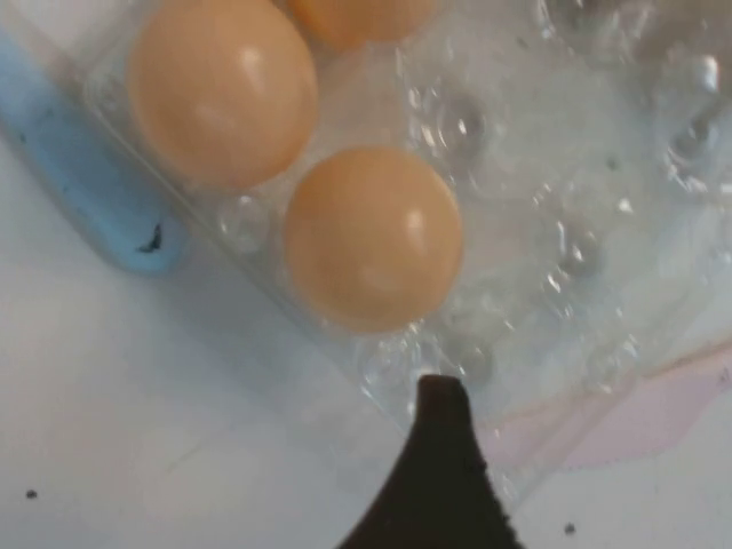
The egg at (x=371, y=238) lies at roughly one hundred sixty-one millimetres from the camera.
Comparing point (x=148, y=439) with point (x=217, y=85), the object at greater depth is point (x=148, y=439).
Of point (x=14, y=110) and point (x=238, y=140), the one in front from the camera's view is point (x=238, y=140).
